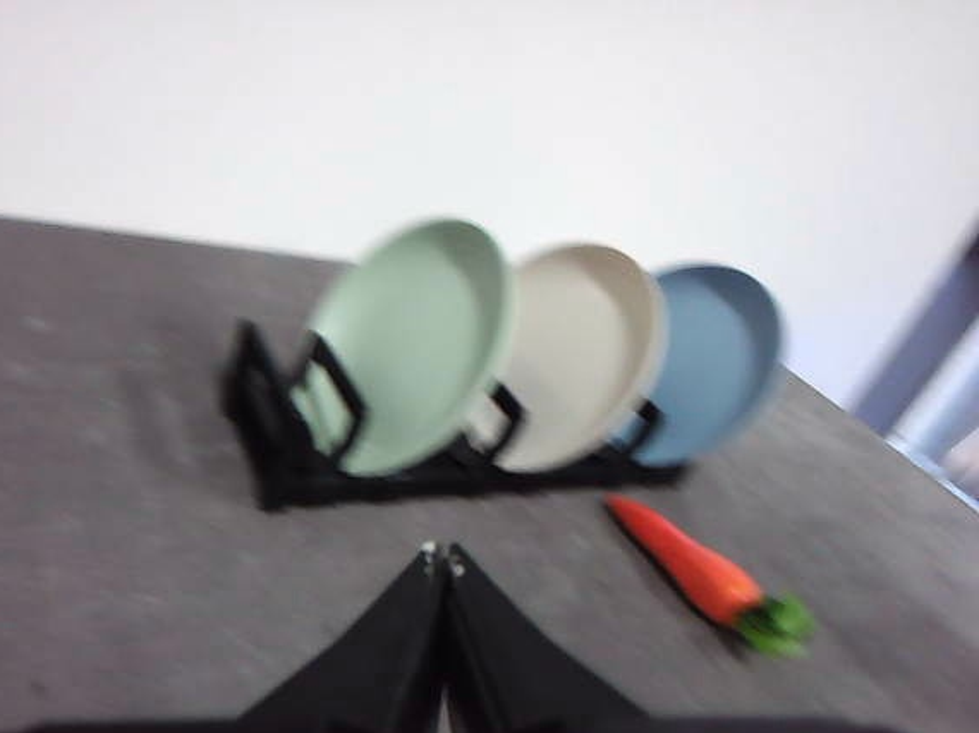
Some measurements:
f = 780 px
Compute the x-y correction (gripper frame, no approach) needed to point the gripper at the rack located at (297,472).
Left by 9.5 cm, down by 14.5 cm.
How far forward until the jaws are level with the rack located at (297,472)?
Roughly 35.2 cm.
